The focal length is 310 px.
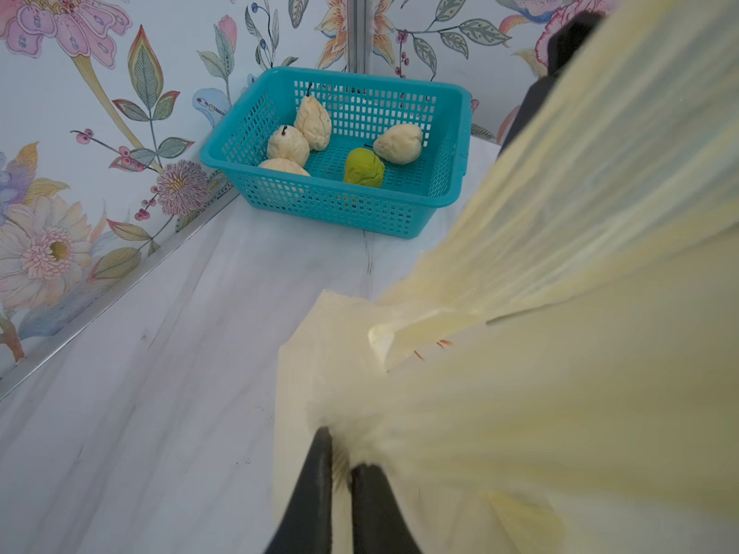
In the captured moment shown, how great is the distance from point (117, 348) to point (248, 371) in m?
0.169

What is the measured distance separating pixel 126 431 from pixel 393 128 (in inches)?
20.43

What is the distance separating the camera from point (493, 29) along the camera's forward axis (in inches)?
21.28

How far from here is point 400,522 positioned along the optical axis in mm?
63

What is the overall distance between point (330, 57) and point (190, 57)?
31.7 cm

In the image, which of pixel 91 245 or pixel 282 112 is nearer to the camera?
pixel 91 245

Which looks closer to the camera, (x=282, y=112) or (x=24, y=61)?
(x=24, y=61)

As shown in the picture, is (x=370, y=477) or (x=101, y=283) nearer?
(x=370, y=477)

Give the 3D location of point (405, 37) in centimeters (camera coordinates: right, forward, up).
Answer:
(6.9, 61.7, 44.7)

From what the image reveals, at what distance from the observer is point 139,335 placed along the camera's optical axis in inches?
14.39

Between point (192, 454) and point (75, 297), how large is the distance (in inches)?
10.64

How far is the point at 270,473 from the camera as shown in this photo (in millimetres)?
302

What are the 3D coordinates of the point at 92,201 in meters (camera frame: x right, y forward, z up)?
(-0.352, 0.363, 0.090)

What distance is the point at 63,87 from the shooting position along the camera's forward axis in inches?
11.84

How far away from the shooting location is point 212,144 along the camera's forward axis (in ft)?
1.332

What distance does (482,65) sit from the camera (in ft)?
1.920

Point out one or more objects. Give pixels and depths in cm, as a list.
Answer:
- teal basket [336,211]: 42.4 cm

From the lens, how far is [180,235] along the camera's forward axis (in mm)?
469
